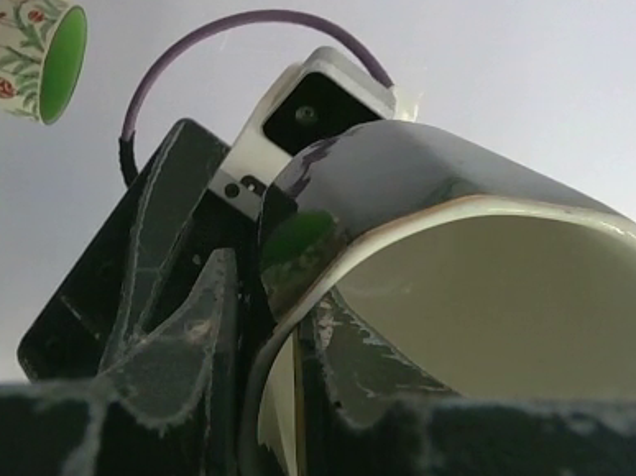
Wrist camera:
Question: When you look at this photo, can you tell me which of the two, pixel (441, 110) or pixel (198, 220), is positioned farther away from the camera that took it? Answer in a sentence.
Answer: It would be pixel (441, 110).

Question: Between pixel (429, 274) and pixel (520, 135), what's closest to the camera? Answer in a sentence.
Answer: Pixel (429, 274) is nearer the lens.

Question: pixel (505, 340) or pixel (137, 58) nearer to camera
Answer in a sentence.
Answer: Pixel (505, 340) is closer to the camera.

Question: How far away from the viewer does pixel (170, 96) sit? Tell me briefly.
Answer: Roughly 68.7 centimeters.

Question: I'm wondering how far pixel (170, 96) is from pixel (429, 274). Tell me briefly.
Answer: Roughly 58.1 centimeters in a straight line.

